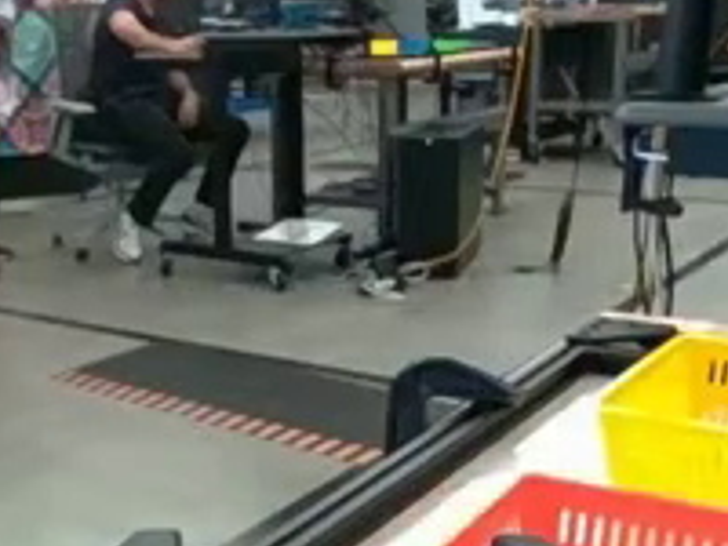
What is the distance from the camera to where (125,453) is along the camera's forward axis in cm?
294.7

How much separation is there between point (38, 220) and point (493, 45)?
2.210 m

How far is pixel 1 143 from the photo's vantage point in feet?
15.446

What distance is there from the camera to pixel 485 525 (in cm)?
45.6

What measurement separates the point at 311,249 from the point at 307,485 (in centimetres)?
203.5

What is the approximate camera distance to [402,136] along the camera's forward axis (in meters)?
4.711

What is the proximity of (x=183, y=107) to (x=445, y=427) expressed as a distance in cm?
405.0

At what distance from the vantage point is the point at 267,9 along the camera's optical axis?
4.710 metres

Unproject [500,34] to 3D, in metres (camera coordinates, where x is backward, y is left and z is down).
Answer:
(-5.527, -0.591, -1.060)

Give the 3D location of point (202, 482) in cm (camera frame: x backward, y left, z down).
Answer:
(-279.8, 39.5, 50.6)

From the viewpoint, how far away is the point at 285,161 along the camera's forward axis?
4943 mm

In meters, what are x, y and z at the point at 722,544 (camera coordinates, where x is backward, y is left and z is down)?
(-0.458, -0.135, 0.104)

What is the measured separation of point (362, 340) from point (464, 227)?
3.627ft

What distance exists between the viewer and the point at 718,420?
0.693 meters

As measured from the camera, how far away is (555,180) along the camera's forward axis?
245.29 inches

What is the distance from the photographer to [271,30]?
15.284ft
